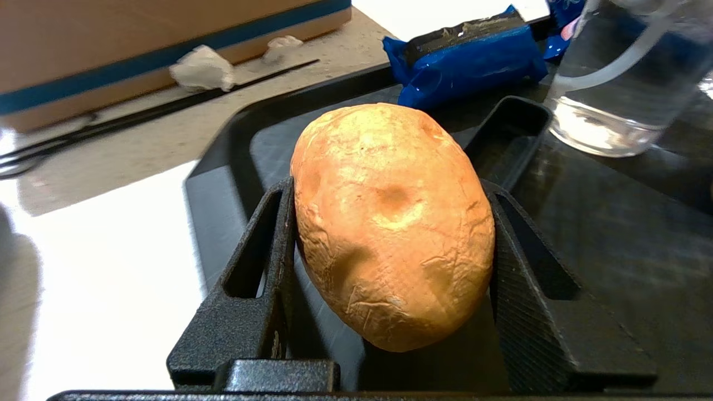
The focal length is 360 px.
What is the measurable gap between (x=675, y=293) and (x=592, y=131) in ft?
0.322

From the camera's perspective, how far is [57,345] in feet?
0.551

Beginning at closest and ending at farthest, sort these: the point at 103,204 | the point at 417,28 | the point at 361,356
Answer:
1. the point at 361,356
2. the point at 103,204
3. the point at 417,28

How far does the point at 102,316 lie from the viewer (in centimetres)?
17.5

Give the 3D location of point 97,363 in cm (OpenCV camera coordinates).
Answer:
(-11.8, 7.4, 16.2)

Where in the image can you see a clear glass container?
[623,72]

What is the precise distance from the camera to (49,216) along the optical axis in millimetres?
215

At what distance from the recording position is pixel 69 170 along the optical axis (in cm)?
23.8

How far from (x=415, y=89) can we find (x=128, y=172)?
0.191 metres

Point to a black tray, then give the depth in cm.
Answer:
[613,223], 18.7 cm

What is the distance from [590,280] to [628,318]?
21mm

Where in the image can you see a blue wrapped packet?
(468,62)

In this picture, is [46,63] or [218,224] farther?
[46,63]

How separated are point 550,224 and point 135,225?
0.752 ft

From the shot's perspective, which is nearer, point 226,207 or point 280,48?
point 226,207

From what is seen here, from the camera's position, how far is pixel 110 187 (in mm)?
226

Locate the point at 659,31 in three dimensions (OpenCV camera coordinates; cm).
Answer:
(15.0, -8.4, 17.8)

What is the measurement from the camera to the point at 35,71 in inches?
9.26

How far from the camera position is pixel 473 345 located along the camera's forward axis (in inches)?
6.02

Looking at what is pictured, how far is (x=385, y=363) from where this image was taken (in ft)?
0.494
